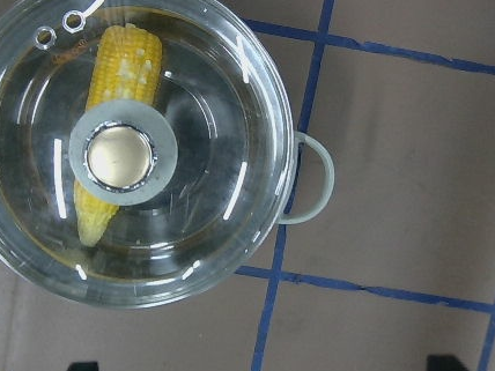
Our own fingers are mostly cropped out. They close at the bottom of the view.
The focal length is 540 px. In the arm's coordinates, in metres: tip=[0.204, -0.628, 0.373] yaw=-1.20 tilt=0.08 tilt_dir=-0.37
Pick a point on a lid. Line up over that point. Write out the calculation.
Lid: at (123, 161)
Spot straight below the gripper: (218, 233)
Error right in the image ≈ -0.060 m
Error up in the image ≈ 0.060 m
Image right, in the arm's axes = (cos(yaw), sin(yaw)) = (cos(-1.20), sin(-1.20)) = (0.362, -0.932)
Image up, in the arm's axes = (-sin(yaw), cos(yaw)) = (0.932, 0.362)
Move = error right * image right + error up * image up = -0.060 * (0.362, -0.932) + 0.060 * (0.932, 0.362) = (0.034, 0.078) m
Goal = tip + move = (0.204, -0.628) + (0.034, 0.078) = (0.238, -0.550) m
Length of the move = sqrt(0.034^2 + 0.078^2) = 0.085 m
Already lined up (within 0.02 m)? 0.085 >= 0.02, so no
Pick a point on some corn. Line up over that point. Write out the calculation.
Corn: at (126, 72)
Spot straight below the gripper: (218, 233)
Error right in the image ≈ -0.068 m
Error up in the image ≈ 0.127 m
Image right, in the arm's axes = (cos(yaw), sin(yaw)) = (cos(-1.20), sin(-1.20)) = (0.362, -0.932)
Image up, in the arm's axes = (-sin(yaw), cos(yaw)) = (0.932, 0.362)
Move = error right * image right + error up * image up = -0.068 * (0.362, -0.932) + 0.127 * (0.932, 0.362) = (0.094, 0.109) m
Goal = tip + move = (0.204, -0.628) + (0.094, 0.109) = (0.298, -0.519) m
Length of the move = sqrt(0.094^2 + 0.109^2) = 0.144 m
Already lined up (within 0.02 m)? 0.144 >= 0.02, so no
